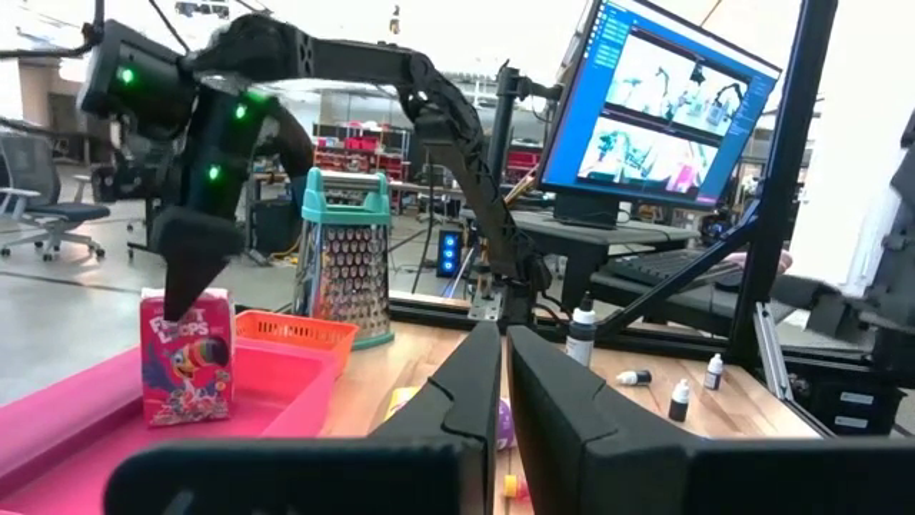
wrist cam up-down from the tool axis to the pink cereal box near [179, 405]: down by 201 millimeters
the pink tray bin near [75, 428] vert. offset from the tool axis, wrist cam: down by 188 millimeters
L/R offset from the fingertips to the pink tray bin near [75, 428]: left by 312 millimeters
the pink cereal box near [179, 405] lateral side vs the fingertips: left
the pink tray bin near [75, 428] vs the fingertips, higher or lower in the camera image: lower
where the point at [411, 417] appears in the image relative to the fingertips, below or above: below
